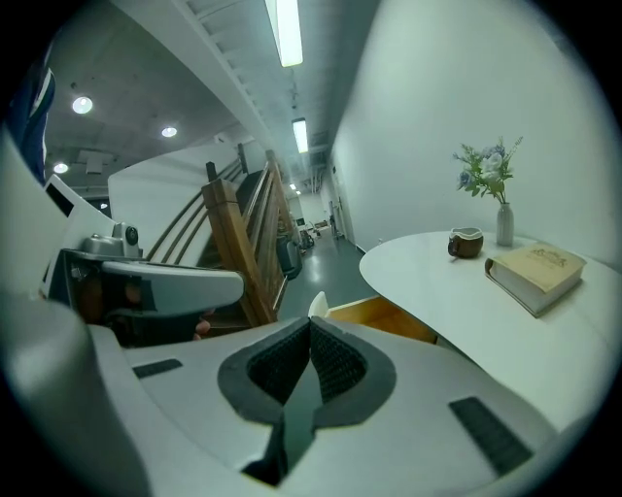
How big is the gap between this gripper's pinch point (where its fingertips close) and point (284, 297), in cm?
185.9

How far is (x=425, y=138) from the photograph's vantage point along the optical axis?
57.7 centimetres

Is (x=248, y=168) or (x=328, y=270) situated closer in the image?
(x=328, y=270)

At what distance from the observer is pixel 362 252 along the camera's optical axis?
8.599ft

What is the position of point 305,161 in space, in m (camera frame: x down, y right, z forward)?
(-2.253, -0.114, 3.559)

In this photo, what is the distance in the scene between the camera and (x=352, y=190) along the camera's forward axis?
7.635 feet

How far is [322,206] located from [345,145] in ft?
8.557

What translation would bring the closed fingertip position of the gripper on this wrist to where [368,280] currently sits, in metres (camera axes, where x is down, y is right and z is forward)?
(0.034, 0.160, 0.256)

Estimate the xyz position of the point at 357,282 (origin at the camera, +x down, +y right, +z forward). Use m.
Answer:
(0.453, 0.589, 1.760)

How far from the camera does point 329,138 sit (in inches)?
104.57

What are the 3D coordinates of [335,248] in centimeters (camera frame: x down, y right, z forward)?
(2.9, 60.9, 343.4)

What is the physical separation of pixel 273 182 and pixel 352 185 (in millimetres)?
1424

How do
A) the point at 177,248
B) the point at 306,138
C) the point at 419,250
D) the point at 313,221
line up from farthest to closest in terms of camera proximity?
the point at 313,221, the point at 306,138, the point at 177,248, the point at 419,250

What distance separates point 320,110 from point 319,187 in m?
2.559

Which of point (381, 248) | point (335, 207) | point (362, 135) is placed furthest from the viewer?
point (335, 207)

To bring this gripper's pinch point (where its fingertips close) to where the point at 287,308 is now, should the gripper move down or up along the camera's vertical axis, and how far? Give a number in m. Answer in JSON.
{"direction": "down", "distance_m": 0.651}

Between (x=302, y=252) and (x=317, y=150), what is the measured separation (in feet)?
7.919

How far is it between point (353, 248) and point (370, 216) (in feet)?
4.334

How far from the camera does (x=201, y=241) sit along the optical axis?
2193 millimetres

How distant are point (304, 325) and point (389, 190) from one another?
1.418m

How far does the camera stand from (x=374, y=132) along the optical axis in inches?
42.24

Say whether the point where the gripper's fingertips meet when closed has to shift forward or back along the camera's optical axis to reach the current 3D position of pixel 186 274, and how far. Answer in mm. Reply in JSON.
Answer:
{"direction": "back", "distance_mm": 28}

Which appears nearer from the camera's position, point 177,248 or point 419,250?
point 419,250

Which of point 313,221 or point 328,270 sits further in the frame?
point 313,221

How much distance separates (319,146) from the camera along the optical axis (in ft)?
9.421

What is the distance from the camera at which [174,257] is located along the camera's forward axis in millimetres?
1599

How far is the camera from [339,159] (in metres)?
2.514
